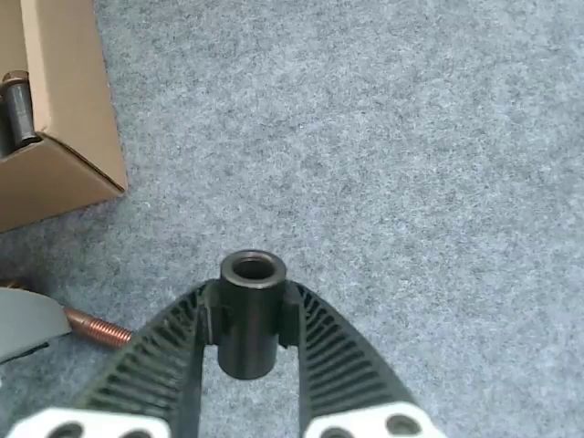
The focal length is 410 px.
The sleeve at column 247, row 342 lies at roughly 122 mm from the camera.
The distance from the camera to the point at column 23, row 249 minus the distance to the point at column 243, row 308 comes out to 90 mm.
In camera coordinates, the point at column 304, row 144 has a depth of 212 mm.
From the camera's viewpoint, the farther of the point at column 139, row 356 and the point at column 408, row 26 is the point at column 408, row 26.
